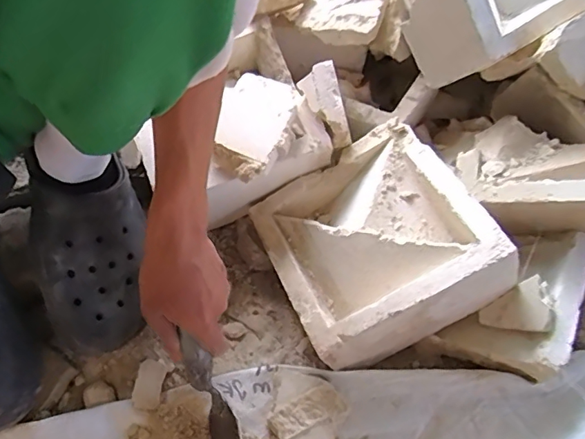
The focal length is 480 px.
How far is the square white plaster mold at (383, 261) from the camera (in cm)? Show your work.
Opposite edges: (302, 326), (487, 210)
Actual size ≈ 23.3 cm
Size in pixels = √((487 − 302)² + (326 − 210)²) = 218 px
Distance = focal length × actual size / size in pixels = 480 × 23.3 / 218 = 51.3 cm
